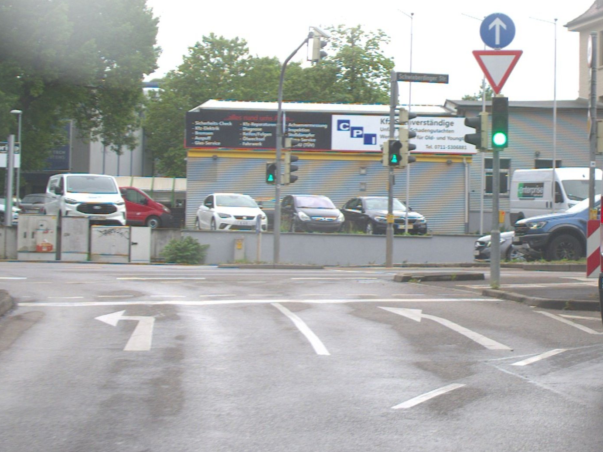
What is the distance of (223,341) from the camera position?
46.9 ft

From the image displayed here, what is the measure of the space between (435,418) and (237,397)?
4.65 feet

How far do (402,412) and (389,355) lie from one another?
3314 mm

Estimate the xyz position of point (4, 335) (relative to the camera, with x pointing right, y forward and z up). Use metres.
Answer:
(-2.84, 14.39, -1.04)

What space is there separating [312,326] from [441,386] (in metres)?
4.63

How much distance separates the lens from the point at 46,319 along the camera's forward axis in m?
16.2

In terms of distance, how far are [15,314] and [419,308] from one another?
4944 millimetres

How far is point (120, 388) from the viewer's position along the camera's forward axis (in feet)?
34.9

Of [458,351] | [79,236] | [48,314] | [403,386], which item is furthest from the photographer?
[79,236]

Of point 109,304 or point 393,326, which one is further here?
point 109,304

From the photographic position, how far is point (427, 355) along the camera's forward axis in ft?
43.5

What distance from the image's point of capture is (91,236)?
1760 inches

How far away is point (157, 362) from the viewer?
487 inches

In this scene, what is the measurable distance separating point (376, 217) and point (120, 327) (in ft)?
107

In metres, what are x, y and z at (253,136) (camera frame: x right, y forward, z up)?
(-2.06, 64.15, 3.82)

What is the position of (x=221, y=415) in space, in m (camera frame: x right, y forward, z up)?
(-0.52, 9.69, -1.22)

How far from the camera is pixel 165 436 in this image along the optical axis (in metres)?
8.72

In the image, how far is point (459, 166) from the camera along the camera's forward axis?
211 ft

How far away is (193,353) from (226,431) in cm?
396

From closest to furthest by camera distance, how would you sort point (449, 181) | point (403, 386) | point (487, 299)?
point (403, 386) → point (487, 299) → point (449, 181)

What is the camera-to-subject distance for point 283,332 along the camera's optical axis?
49.8 ft

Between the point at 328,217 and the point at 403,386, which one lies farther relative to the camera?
the point at 328,217

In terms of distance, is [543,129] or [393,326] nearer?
[393,326]
